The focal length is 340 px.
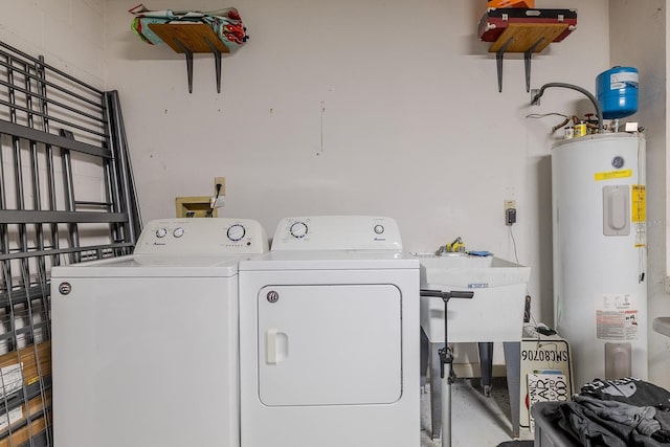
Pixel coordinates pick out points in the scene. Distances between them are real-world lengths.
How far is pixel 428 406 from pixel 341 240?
1050mm

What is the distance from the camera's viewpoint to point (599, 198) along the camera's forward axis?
1.66m

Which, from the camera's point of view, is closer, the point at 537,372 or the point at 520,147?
the point at 537,372

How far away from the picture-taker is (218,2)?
2.13 meters

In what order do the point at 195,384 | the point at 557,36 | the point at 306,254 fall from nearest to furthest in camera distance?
the point at 195,384, the point at 306,254, the point at 557,36

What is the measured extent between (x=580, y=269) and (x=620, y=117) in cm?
87

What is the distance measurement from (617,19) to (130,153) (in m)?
3.08

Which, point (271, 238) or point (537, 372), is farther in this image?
point (271, 238)

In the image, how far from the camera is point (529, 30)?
186 centimetres

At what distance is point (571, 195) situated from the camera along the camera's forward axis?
5.69ft

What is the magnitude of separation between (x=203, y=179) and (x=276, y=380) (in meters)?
1.39

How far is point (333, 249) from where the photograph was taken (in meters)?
1.70

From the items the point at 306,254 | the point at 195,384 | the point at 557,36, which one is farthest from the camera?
the point at 557,36

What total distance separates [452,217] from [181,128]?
1797 mm

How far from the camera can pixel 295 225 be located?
5.86ft

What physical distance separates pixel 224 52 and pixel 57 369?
186 cm

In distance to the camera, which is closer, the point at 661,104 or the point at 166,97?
the point at 661,104

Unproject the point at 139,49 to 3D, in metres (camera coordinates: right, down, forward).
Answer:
(-1.23, -1.10, 2.15)

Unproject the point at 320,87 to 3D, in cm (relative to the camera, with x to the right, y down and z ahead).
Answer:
(-9, -85, 213)

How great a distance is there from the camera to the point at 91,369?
1200mm

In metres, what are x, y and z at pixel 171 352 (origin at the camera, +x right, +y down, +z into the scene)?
(-0.57, 0.45, 1.19)

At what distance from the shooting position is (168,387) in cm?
119

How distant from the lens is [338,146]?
2.13 metres
